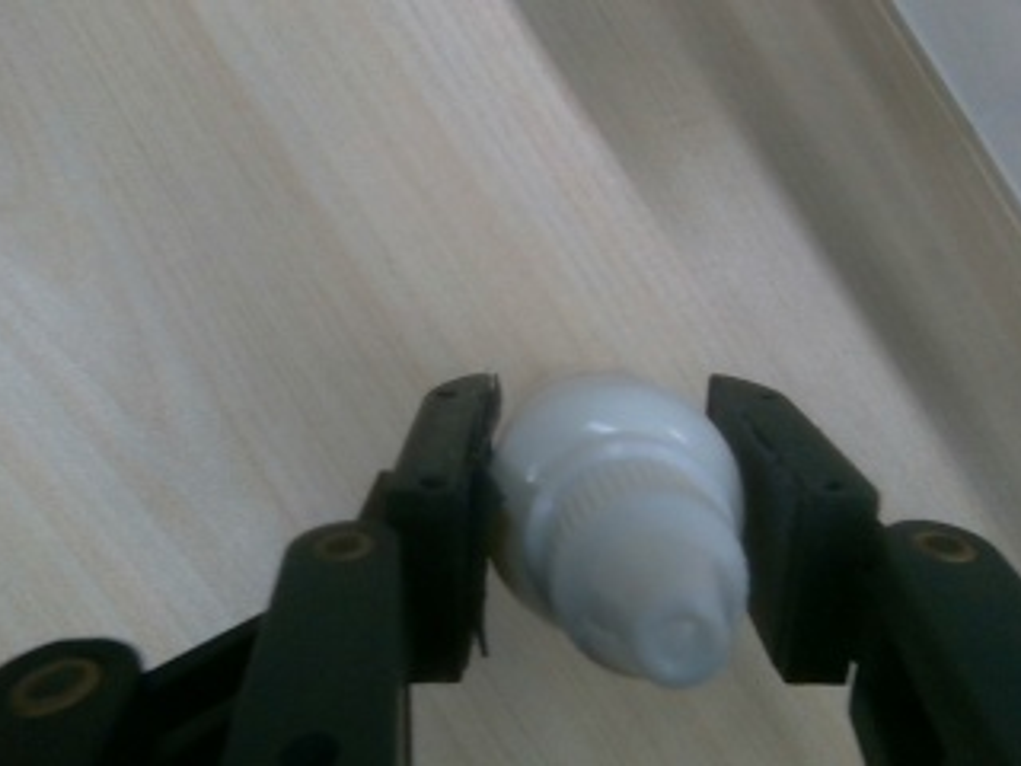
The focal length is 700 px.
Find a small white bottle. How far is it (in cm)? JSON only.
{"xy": [617, 556], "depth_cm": 6.5}
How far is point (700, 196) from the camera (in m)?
0.124
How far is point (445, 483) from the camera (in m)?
0.074
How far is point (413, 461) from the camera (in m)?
0.079
